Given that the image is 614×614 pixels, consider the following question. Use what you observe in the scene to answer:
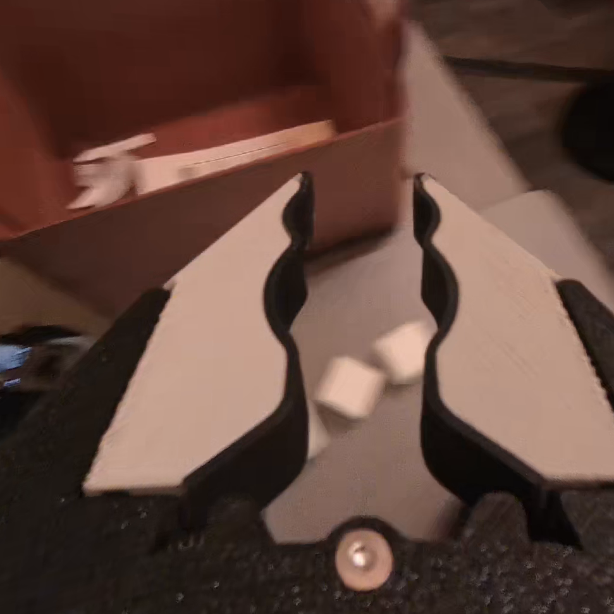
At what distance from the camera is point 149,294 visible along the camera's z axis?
97 mm

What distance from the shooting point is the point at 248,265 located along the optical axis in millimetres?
101

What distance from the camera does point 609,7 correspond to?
5.543ft

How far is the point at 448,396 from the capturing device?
0.244 ft

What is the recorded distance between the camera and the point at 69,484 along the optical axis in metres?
0.07

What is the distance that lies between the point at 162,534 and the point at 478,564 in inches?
1.38

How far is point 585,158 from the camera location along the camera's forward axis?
1.47 m

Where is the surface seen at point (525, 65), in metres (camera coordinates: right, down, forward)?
(0.790, -0.873, 1.639)

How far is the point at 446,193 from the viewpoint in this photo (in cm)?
11.8

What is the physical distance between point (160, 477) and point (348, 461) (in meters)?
0.53

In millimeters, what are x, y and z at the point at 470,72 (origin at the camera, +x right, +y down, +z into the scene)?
(588, -841, 1649)

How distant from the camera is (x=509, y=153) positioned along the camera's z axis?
1.55 m

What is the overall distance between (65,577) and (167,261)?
19.66 inches

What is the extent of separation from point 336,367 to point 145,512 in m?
0.50

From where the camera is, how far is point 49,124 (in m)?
0.70

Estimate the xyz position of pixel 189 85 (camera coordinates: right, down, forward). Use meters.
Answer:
(-0.163, -0.321, 0.712)
